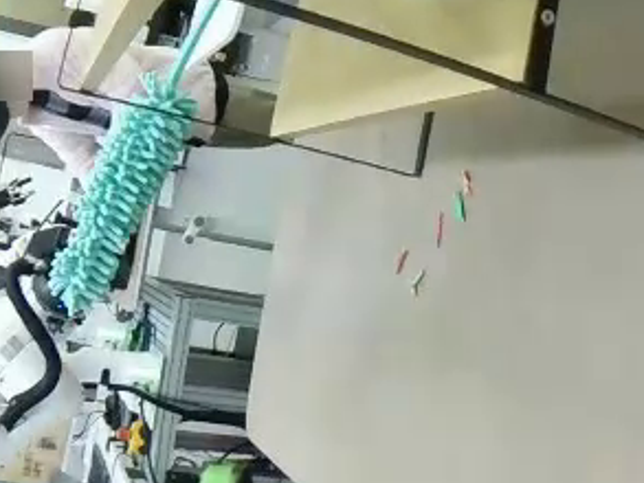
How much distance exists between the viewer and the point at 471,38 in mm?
464

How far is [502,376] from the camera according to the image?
2.412ft

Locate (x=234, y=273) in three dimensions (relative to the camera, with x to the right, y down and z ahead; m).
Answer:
(-0.320, 0.114, 2.876)

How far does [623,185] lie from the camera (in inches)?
23.69

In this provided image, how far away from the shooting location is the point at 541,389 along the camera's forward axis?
2.181 feet

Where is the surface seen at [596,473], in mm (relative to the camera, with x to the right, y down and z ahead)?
(205, 178, 566)

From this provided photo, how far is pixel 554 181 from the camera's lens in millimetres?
707

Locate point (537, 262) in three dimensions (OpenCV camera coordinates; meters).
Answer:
(0.195, 0.019, 0.710)

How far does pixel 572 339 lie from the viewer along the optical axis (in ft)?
2.08

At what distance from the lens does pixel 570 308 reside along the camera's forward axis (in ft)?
2.11

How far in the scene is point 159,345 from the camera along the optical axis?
2385mm

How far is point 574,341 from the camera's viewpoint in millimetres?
630
